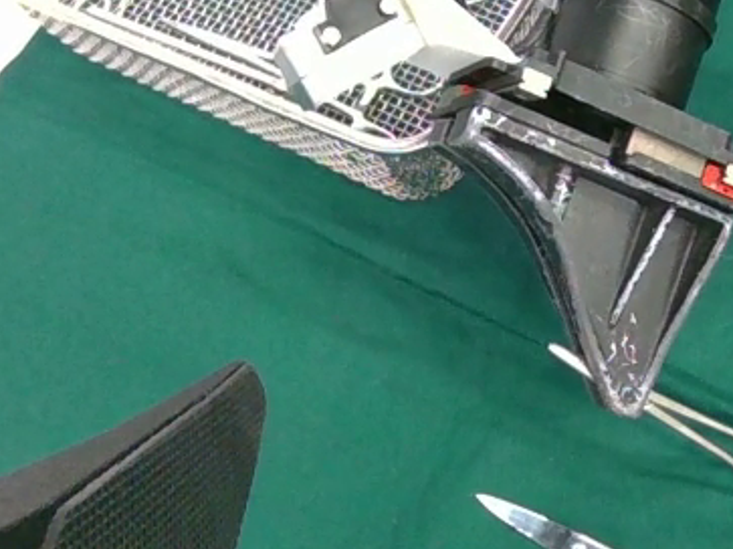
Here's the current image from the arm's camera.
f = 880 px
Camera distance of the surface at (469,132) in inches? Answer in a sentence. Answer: The photo places the surface at (469,132) at a depth of 10.6 inches.
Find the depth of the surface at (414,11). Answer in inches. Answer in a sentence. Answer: From the viewpoint of this photo, the surface at (414,11) is 10.4 inches away.
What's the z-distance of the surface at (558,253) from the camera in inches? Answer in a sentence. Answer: The depth of the surface at (558,253) is 11.3 inches.
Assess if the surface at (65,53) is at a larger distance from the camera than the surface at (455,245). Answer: yes
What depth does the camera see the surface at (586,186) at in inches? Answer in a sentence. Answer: The camera is separated from the surface at (586,186) by 11.3 inches.
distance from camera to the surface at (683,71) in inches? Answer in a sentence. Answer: The surface at (683,71) sits 11.0 inches from the camera.
